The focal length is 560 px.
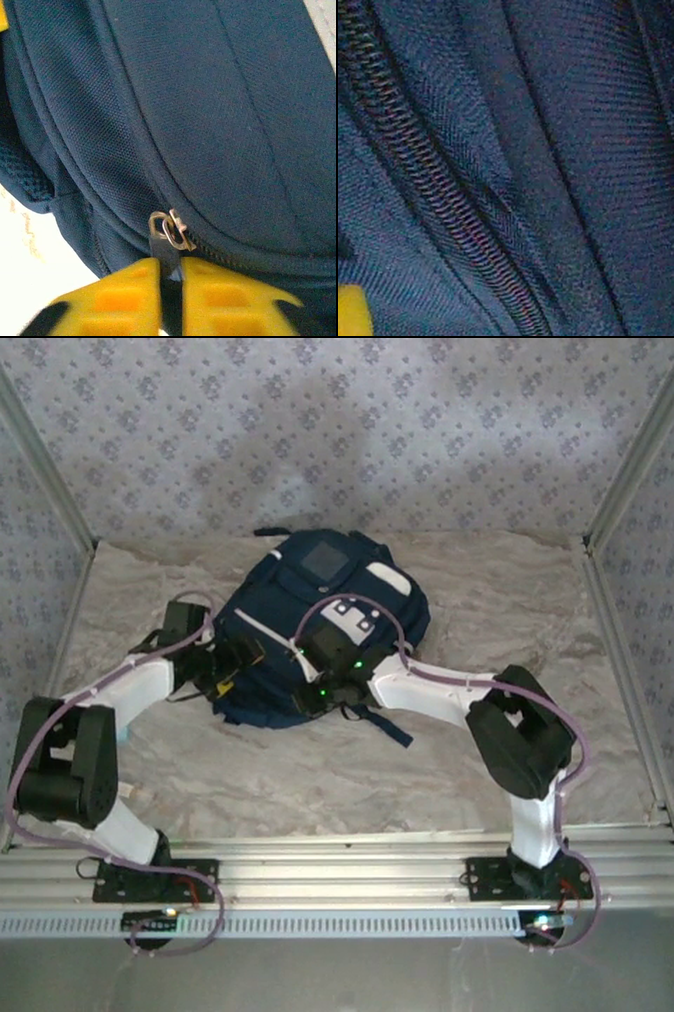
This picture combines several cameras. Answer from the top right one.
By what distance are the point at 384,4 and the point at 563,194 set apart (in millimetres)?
40

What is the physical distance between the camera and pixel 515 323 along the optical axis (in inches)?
4.29

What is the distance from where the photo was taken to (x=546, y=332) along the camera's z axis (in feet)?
0.36

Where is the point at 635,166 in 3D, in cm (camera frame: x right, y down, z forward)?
(2.1, 0.0, 9.1)

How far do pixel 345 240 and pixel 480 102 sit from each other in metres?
0.03

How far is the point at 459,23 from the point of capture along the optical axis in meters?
0.08

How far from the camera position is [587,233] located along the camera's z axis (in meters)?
0.09

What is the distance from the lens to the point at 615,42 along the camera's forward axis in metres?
0.09

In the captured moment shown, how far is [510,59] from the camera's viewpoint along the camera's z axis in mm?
82

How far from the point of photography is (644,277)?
97mm

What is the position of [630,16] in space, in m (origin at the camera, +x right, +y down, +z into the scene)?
(0.019, -0.023, 0.083)

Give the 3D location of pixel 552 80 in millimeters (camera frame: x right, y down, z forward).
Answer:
(7, -13, 84)

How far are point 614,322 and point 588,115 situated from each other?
0.126 ft

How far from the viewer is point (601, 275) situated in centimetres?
9.7

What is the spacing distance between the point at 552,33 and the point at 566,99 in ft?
0.03

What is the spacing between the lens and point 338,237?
0.10m
